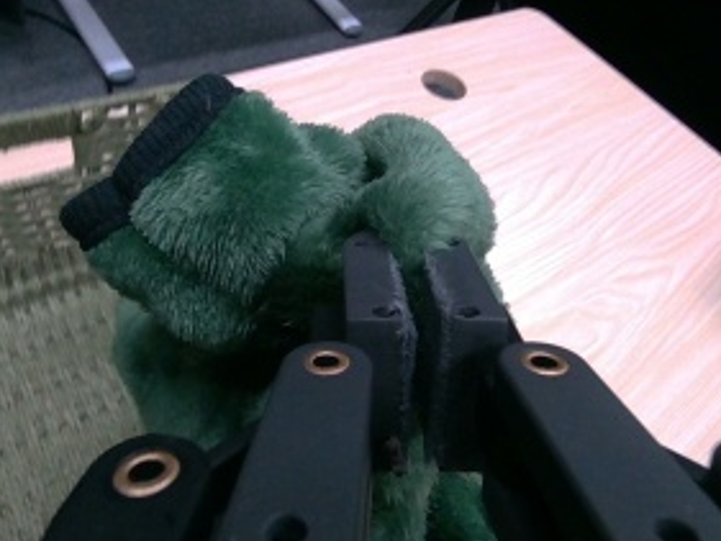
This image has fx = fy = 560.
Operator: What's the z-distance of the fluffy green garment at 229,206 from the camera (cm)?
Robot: 11.7 centimetres
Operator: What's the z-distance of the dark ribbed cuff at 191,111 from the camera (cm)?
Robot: 12.3 centimetres
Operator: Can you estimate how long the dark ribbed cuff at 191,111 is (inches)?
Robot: 1.3 inches
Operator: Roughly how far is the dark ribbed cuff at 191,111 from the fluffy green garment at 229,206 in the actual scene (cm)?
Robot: 2.5 centimetres
